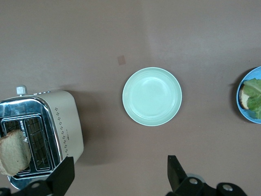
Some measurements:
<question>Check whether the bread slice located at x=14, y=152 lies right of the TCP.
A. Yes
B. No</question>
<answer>B.</answer>
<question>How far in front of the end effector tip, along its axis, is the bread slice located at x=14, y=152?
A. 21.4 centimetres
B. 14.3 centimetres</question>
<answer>A.</answer>
